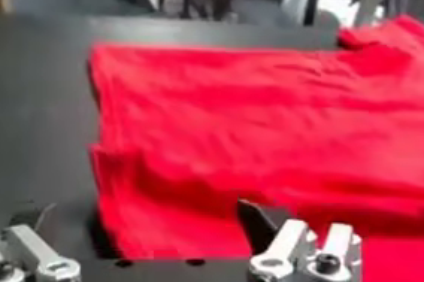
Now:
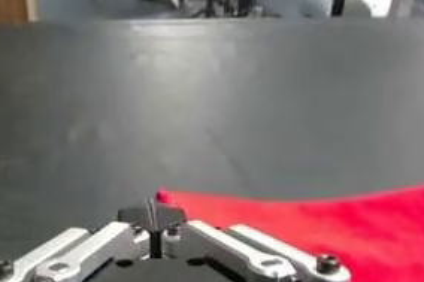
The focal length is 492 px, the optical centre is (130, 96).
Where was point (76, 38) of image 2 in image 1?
[41, 29]
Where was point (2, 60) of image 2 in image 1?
out of view
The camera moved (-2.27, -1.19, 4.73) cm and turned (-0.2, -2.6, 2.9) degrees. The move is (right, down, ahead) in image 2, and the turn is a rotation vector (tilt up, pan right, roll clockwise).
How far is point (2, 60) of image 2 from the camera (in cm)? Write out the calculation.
Match in image 1: out of view, so can't triangulate
Depth ≈ 45.5 cm
